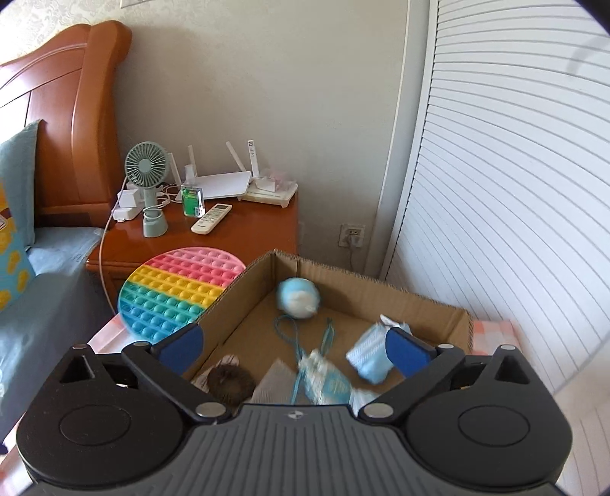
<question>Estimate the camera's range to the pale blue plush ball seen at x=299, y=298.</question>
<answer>Around 32.5 cm.</answer>
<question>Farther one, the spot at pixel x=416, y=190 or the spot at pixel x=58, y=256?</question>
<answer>The spot at pixel x=416, y=190.</answer>
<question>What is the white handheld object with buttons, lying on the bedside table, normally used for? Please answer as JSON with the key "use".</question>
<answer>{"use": "controlling a device remotely"}</answer>
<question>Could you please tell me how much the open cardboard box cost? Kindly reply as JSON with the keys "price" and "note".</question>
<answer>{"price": null, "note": "The price of the cardboard box can't be told from the photo."}</answer>
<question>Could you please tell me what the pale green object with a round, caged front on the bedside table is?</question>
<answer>A small portable fan</answer>
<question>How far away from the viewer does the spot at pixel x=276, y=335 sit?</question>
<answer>Around 32.0 cm.</answer>
